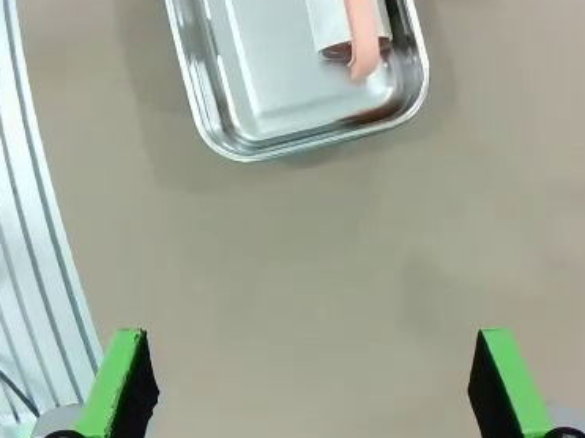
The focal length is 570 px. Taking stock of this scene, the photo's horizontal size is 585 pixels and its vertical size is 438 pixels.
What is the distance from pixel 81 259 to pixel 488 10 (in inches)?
12.43

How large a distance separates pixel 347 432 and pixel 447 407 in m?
0.071

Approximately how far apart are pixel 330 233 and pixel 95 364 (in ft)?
1.040

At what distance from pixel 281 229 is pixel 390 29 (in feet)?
0.459

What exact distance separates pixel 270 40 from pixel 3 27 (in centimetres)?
32.5

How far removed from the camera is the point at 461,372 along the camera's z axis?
0.367 meters

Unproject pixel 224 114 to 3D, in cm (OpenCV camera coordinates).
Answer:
(-4.2, -6.4, 34.3)

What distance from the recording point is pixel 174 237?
364 mm

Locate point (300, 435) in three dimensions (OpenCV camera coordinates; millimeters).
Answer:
(4, 151, 379)

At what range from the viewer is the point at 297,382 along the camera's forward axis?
37.3 centimetres

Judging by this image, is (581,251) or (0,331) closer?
(581,251)

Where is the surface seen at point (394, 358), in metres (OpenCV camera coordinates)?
(0.068, 0.093, 0.368)

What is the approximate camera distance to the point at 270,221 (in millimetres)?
360

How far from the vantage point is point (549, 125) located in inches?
13.49

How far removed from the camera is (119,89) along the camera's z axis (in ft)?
1.161

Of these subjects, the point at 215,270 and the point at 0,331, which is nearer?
the point at 215,270

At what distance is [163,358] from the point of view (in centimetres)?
37.5

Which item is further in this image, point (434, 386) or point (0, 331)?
point (0, 331)

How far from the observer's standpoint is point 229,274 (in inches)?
14.39

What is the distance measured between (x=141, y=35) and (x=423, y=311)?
0.843 feet

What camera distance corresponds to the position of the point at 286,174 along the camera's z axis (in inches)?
13.97
